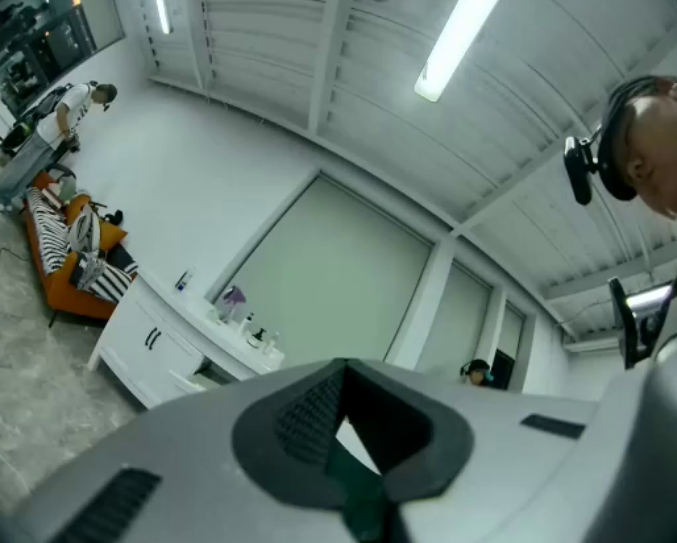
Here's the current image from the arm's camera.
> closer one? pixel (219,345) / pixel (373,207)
pixel (219,345)
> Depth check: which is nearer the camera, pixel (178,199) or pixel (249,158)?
pixel (178,199)
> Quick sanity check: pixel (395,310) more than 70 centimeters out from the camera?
yes
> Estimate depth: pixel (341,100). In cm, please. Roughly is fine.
about 150 centimeters
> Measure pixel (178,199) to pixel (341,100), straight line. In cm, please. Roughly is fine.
about 178 centimeters
